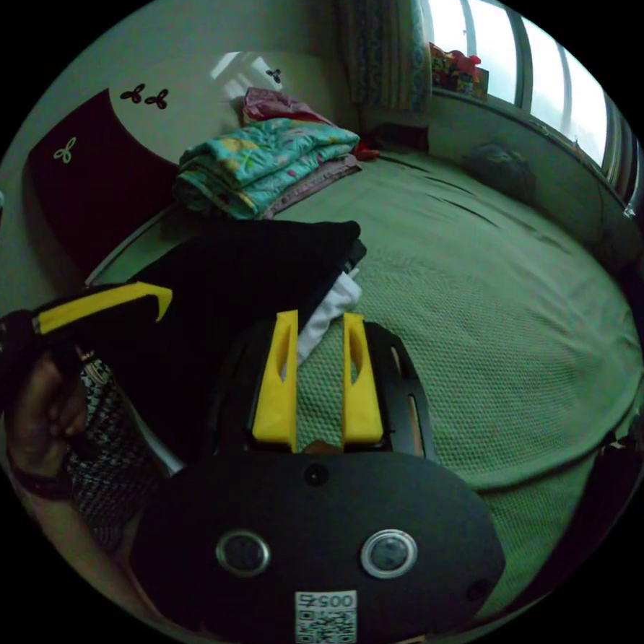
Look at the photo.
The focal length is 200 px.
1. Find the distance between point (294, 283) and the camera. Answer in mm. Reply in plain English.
Close to 248 mm.
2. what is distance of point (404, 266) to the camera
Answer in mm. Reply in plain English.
About 345 mm.
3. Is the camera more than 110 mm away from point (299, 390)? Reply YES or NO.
YES.
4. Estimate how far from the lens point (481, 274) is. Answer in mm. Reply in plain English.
Point (481, 274) sits about 330 mm away.
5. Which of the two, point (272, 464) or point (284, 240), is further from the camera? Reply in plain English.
point (284, 240)
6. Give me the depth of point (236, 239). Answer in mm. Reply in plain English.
It's about 269 mm away.
